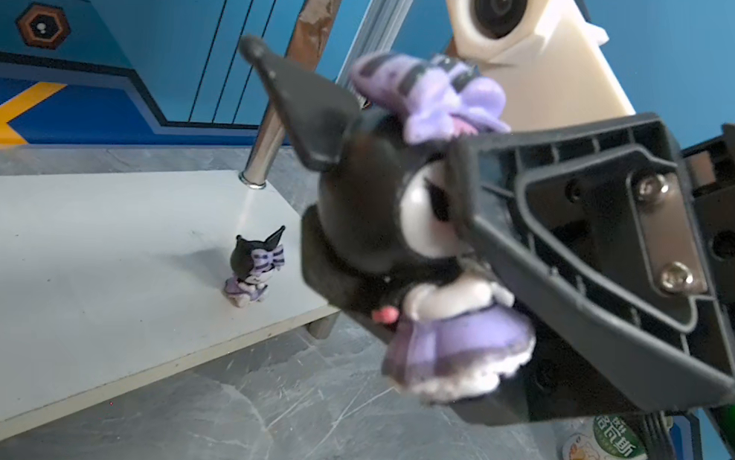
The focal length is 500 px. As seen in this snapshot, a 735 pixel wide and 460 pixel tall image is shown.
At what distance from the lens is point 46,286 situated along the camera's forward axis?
35.6cm

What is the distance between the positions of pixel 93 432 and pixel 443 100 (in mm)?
377

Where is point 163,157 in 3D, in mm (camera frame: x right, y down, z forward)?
(-248, -84, 651)

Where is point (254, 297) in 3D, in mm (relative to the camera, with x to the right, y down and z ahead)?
(-91, 52, 426)

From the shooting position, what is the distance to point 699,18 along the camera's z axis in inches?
22.39

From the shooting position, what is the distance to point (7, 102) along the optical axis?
1.817 ft

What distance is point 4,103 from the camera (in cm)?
55.4

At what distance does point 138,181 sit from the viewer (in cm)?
48.4

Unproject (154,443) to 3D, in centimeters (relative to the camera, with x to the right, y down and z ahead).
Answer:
(-14.9, 14.3, 37.6)

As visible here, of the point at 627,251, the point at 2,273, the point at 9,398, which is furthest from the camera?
the point at 2,273

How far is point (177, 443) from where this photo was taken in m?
0.383

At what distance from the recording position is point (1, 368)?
0.303 meters

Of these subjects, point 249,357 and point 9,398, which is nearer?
point 9,398

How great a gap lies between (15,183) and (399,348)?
42.9cm

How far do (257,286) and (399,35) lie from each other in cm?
55.7

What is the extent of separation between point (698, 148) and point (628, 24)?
23.19 inches

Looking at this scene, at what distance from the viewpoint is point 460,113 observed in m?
0.087

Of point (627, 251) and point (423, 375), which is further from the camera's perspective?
point (627, 251)

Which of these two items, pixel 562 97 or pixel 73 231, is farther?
pixel 73 231

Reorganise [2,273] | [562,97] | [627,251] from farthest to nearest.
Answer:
[2,273] > [562,97] > [627,251]

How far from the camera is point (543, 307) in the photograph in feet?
0.278

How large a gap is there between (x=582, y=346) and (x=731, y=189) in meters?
0.064

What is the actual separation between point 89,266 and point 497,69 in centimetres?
33.4
